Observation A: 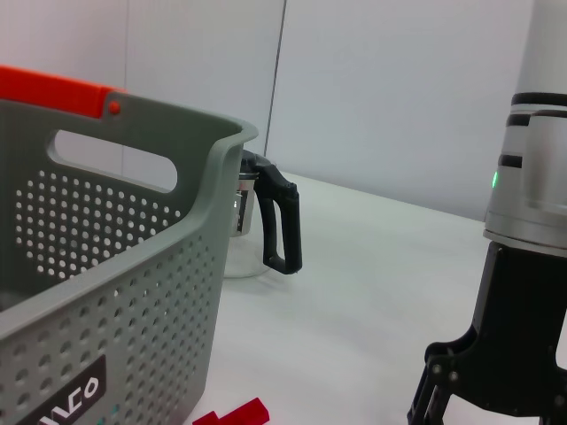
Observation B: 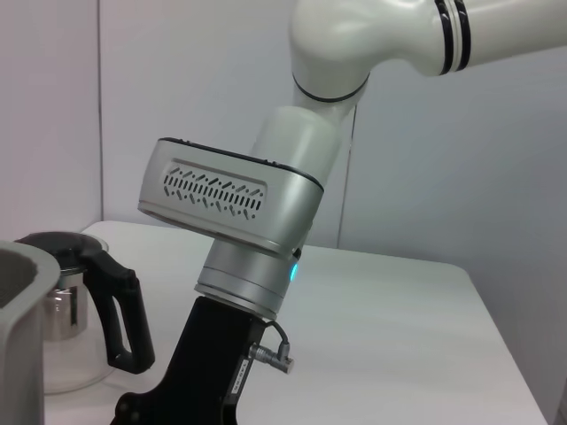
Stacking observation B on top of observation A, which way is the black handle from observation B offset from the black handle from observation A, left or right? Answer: Left.
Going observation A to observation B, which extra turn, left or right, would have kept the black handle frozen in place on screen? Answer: Left.
